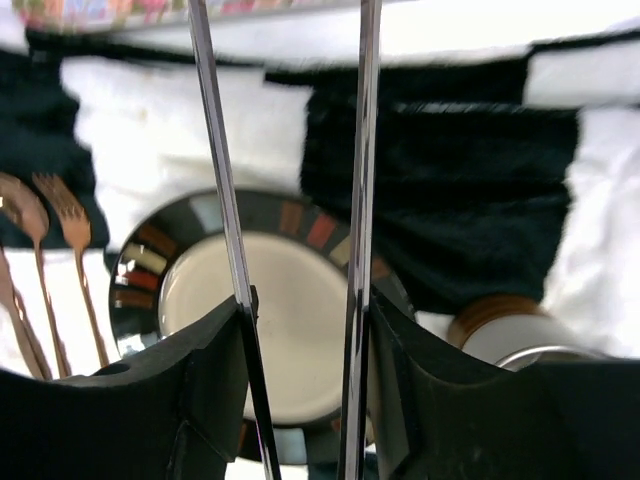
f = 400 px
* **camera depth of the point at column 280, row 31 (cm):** 23.3
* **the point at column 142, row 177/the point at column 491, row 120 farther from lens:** point at column 142, row 177
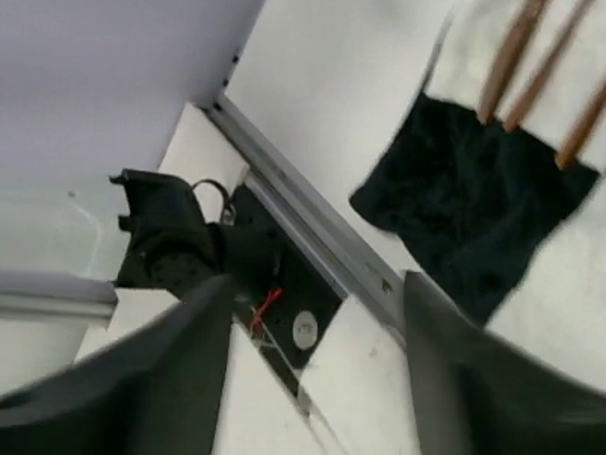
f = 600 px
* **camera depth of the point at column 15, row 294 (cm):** 75.4
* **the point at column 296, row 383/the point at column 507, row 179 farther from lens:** point at column 296, row 383
